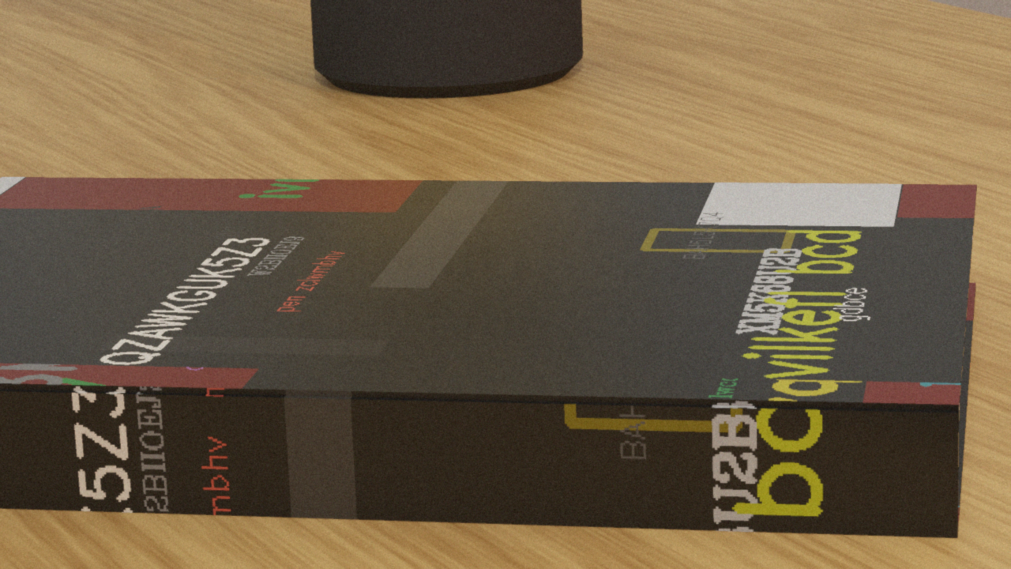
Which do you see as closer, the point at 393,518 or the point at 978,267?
the point at 393,518

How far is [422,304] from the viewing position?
1.550ft

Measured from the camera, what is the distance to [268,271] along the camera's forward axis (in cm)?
49.7

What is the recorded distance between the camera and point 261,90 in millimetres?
754

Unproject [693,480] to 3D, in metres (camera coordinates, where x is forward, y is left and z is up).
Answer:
(0.421, -0.028, -0.030)

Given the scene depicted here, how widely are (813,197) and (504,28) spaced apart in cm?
21.1

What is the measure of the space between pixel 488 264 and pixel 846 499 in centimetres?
10.2

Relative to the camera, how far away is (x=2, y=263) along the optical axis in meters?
0.509

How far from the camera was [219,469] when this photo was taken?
0.435 meters

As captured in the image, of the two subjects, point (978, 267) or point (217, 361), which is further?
point (978, 267)

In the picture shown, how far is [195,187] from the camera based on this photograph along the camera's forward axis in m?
0.560

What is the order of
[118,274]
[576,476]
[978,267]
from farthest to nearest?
[978,267], [118,274], [576,476]

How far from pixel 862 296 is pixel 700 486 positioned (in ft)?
0.206

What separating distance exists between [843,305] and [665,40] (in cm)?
34.7

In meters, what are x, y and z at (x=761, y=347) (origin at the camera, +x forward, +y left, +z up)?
(0.442, -0.041, -0.010)

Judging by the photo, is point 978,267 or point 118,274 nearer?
point 118,274

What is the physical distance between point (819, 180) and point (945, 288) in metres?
0.165

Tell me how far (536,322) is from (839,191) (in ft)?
0.332

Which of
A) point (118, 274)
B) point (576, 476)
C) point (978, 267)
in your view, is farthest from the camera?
point (978, 267)

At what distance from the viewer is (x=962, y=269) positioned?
18.94 inches

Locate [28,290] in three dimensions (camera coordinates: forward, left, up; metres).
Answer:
(0.490, 0.084, -0.001)

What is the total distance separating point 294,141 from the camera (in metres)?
0.693

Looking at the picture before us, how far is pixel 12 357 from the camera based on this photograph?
45.2 cm
